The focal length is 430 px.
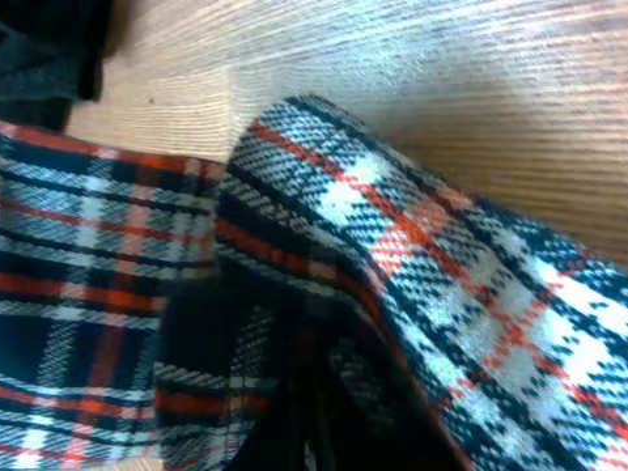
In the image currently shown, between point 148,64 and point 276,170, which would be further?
point 148,64

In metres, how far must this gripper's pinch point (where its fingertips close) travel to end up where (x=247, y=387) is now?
0.017

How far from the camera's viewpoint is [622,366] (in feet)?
0.208

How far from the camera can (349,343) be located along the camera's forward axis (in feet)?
0.320

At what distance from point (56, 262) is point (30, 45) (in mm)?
268

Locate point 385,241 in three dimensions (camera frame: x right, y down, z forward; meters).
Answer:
(0.014, 0.001, 0.083)

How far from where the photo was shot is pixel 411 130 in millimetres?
129

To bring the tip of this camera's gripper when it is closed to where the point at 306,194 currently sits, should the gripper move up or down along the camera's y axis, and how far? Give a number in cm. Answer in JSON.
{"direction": "up", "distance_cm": 4.4}

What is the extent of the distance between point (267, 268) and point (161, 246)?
0.105 feet

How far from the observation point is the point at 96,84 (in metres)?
0.322

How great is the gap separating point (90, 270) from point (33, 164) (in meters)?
0.030

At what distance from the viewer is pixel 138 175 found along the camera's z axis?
0.111 metres

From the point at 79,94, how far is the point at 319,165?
301mm

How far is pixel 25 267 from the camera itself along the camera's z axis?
10.4 centimetres

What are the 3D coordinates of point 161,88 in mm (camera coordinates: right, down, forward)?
(-88, -85, 246)

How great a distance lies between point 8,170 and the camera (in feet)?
0.342

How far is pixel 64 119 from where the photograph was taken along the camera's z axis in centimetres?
38.5

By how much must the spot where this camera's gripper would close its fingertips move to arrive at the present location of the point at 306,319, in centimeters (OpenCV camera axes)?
(-0.3, -1.5, 0.6)

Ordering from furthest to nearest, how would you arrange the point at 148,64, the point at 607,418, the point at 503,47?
the point at 148,64
the point at 503,47
the point at 607,418

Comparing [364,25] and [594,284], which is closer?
[594,284]

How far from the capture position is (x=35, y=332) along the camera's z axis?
0.105 metres

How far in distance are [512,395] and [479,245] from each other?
2.6 cm

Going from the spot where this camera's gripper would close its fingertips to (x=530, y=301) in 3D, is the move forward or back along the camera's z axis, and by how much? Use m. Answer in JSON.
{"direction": "back", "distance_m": 0.023}

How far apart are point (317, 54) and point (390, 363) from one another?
11.5 centimetres

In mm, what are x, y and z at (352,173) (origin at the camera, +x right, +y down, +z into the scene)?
(8, -13, 88)

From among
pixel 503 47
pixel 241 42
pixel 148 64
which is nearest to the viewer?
pixel 503 47

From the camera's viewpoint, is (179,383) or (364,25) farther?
(364,25)
